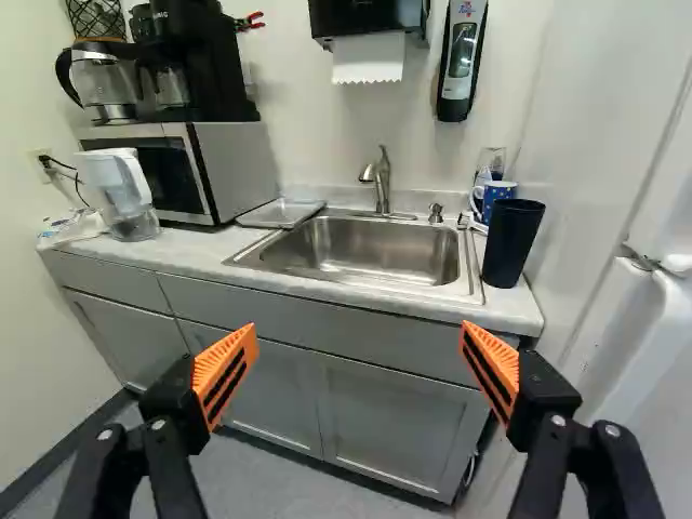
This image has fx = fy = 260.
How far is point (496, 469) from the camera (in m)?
0.57
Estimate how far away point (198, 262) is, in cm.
67.5
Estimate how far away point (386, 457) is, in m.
0.80
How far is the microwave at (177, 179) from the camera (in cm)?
80.7
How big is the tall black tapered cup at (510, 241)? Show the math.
Actual size ≈ 17.9 cm
Edges: (499, 286), (521, 199)
Apparent size = √((521 − 499)² + (286 − 199)²) = 90 px
